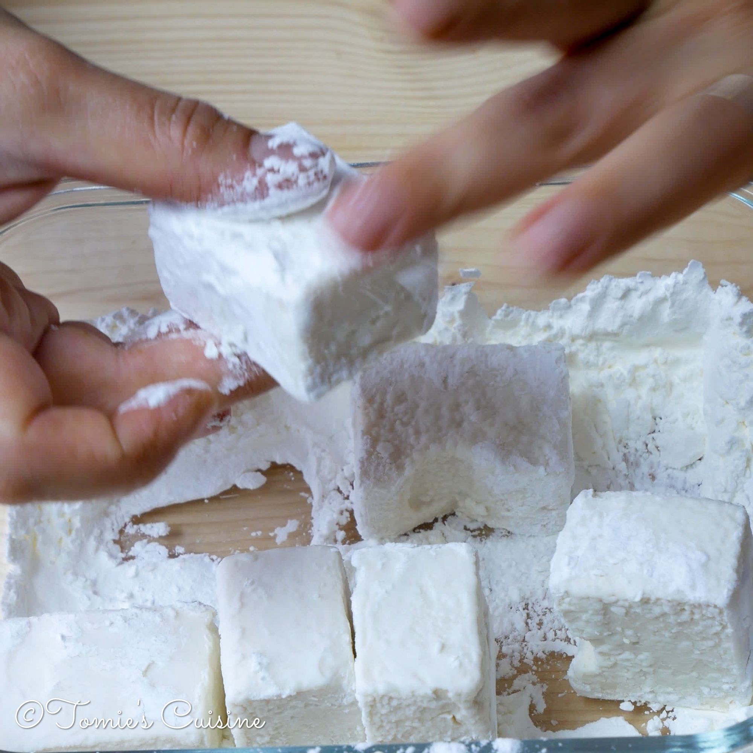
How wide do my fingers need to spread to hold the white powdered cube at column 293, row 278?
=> Around 4.0cm.
